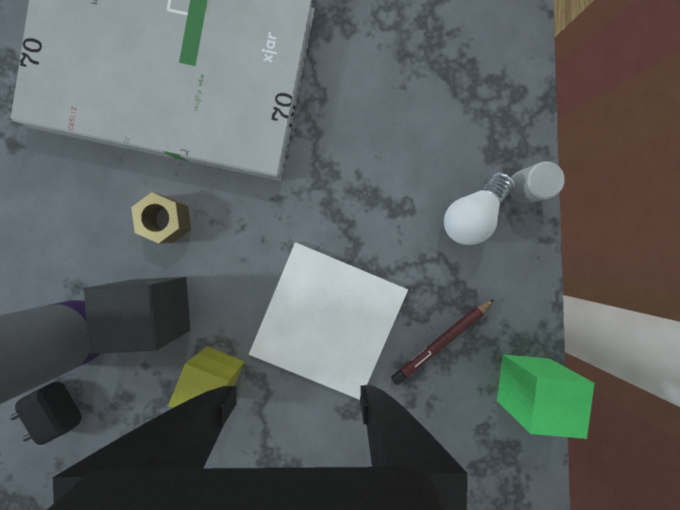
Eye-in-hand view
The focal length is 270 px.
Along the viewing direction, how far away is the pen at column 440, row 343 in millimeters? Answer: ~213 millimeters
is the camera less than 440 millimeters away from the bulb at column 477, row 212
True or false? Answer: true
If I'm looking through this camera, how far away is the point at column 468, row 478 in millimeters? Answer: ~226 millimeters
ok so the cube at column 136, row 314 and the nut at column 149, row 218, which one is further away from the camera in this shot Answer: the nut
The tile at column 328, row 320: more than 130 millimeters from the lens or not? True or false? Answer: true
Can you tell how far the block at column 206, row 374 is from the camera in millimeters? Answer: ~188 millimeters
